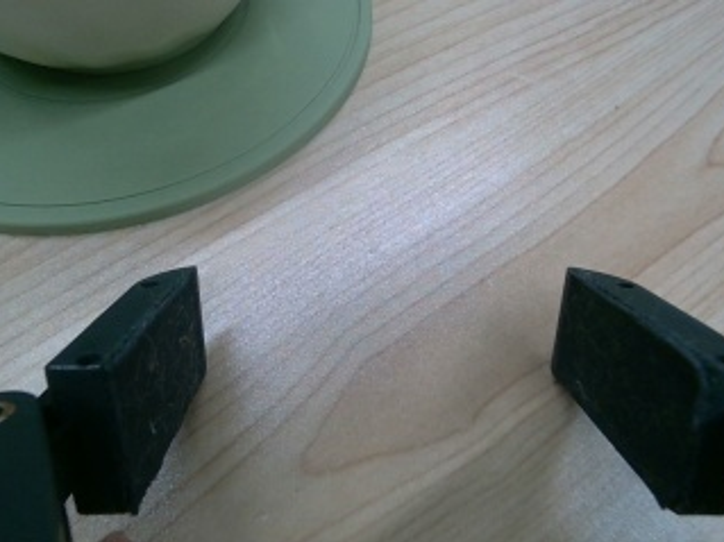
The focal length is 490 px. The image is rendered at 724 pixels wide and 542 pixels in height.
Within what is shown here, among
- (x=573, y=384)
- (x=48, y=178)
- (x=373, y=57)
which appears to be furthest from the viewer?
(x=373, y=57)

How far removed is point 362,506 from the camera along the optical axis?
9.0 cm

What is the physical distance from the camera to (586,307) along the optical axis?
83 millimetres

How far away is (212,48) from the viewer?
0.458 feet

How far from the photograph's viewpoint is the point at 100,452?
61mm

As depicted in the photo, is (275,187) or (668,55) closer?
(275,187)

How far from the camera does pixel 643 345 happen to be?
71mm

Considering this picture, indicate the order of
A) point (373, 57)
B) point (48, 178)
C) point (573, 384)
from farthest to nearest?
point (373, 57)
point (48, 178)
point (573, 384)

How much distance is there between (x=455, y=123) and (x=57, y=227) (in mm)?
105

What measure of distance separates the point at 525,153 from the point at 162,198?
3.70 inches

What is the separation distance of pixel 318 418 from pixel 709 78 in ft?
0.492

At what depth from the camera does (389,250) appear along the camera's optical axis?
11.7 centimetres

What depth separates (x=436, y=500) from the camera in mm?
92

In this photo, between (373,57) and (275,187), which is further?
(373,57)

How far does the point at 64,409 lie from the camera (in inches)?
2.31

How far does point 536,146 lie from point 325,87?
0.195ft

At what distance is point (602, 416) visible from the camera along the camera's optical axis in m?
0.081

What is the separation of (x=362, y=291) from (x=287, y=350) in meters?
0.021

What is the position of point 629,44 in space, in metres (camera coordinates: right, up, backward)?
(0.082, 0.070, -0.157)

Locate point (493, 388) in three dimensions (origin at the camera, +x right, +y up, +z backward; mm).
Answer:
(27, -24, -103)

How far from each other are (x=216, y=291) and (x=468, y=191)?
67 millimetres

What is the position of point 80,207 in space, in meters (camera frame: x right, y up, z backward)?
(-0.067, 0.015, -0.113)
